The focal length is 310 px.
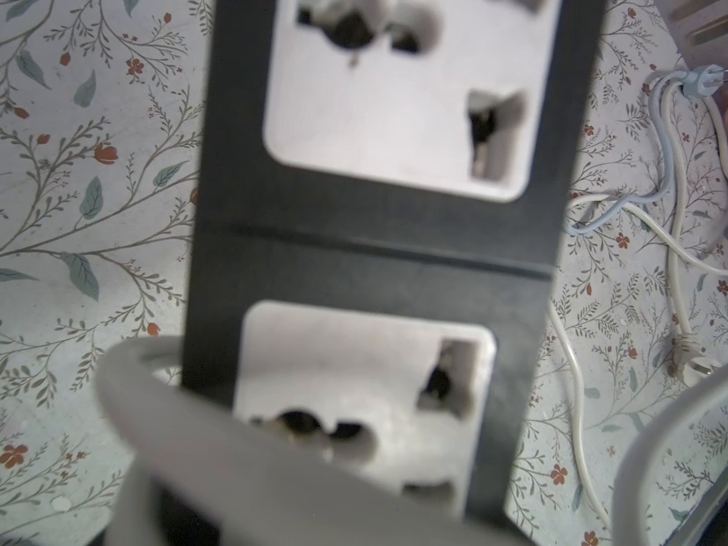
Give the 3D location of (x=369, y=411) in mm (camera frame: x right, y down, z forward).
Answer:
(0, 24, 57)

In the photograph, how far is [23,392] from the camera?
0.167 m

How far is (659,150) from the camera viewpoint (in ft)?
1.384

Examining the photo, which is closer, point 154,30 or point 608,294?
point 154,30

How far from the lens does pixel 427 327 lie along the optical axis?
57 millimetres

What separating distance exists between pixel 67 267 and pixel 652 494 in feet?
1.836

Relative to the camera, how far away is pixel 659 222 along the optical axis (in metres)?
0.406

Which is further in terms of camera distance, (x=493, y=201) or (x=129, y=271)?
(x=129, y=271)

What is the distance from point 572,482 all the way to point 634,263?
0.225m

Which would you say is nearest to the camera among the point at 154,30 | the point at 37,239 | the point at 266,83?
the point at 266,83

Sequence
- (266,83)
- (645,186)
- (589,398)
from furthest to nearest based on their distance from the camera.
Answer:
(645,186) → (589,398) → (266,83)

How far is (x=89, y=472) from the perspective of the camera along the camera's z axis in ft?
0.579

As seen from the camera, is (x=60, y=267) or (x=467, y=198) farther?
(x=60, y=267)

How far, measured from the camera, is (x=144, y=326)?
197 mm

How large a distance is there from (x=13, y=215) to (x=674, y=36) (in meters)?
0.734

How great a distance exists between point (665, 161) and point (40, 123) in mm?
630

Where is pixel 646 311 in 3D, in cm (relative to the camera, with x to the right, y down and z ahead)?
(29.6, 3.8, 37.9)

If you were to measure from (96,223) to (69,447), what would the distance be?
0.144 metres

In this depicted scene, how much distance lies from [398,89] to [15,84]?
0.303 metres

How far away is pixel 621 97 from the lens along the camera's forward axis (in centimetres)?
41.0

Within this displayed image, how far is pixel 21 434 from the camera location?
0.164 metres

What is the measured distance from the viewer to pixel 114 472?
0.596 ft

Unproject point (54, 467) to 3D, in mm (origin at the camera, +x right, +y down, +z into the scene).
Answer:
(-201, 119, 169)
